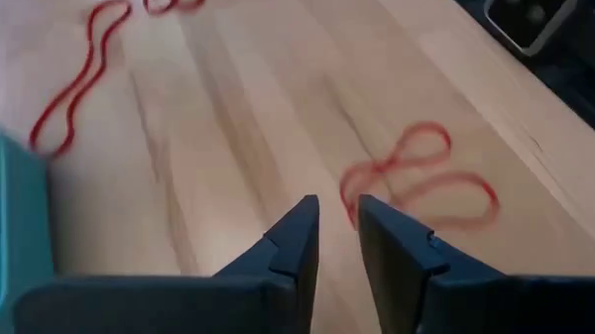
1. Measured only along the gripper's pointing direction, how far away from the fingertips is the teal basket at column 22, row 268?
approximately 0.024 metres
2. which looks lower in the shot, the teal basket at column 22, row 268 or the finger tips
the teal basket at column 22, row 268
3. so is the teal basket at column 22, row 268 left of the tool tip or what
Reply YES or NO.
YES
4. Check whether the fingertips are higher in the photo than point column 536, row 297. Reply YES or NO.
YES
